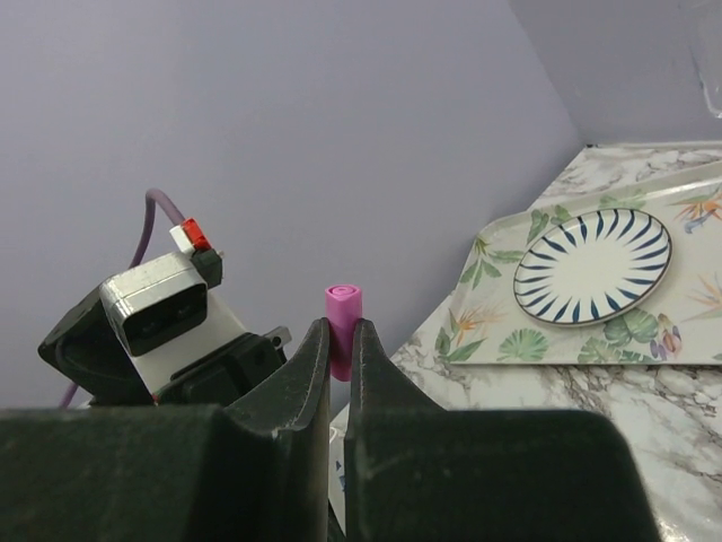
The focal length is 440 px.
what depth is the spot at 525,318 at
Roughly is fine. Answer: The spot at 525,318 has a depth from the camera of 25 inches.
Is the spot at 232,167 at less than 20 inches from the camera? Answer: Nope.
Estimate the true distance between the spot at 53,138 and the spot at 232,167. Roughly is fine. Answer: From the spot at 53,138 to the spot at 232,167 it is 9 inches.
Do you think the spot at 197,254 or the spot at 423,149 is closer to the camera? Answer: Of the spot at 197,254 and the spot at 423,149, nearest the camera position is the spot at 197,254.
Tell me the distance from the camera to the spot at 97,49. Roughly is fine. Answer: The camera sees the spot at 97,49 at a depth of 21 inches.
What's the camera's distance to the spot at 225,237? Roughly is fine. Answer: Along the camera's viewing axis, the spot at 225,237 is 26 inches out.
The spot at 53,138 is how far from the camera? Roughly is fine. Answer: The spot at 53,138 has a depth from the camera of 22 inches.
